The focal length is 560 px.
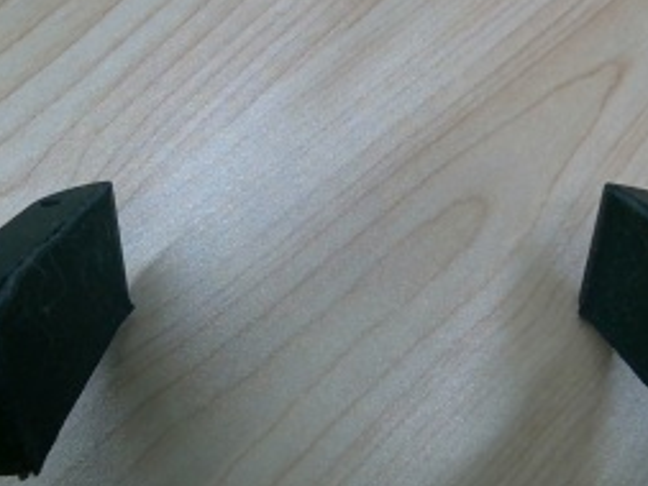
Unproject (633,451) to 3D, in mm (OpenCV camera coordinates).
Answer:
(52, 35, 93)

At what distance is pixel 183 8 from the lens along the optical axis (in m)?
0.126

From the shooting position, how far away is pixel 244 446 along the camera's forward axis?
92 mm

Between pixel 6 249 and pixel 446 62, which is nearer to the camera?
pixel 6 249

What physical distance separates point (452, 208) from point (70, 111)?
81 millimetres

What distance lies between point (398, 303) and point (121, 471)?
0.179 ft

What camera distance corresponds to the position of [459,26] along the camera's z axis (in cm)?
12.5

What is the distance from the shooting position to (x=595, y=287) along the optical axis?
0.092 metres

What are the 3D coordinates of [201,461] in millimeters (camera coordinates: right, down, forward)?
(-20, 36, 91)

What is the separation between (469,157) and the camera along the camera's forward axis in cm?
11.3

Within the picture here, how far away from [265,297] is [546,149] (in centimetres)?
6.5

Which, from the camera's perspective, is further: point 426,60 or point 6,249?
point 426,60

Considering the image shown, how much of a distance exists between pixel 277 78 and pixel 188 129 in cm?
2.2

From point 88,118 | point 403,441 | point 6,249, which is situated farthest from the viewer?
point 88,118

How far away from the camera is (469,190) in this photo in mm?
110

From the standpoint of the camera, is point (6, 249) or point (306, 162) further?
point (306, 162)

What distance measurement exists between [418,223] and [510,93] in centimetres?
3.8

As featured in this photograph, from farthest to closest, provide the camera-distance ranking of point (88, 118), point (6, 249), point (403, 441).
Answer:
point (88, 118), point (403, 441), point (6, 249)

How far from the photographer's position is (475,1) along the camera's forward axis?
5.05 inches

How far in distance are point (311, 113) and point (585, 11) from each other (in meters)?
0.070

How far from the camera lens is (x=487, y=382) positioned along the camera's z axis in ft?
0.316

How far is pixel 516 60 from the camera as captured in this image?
12.2 cm

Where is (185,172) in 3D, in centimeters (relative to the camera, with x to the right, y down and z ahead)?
(-2.8, -1.4, 11.1)
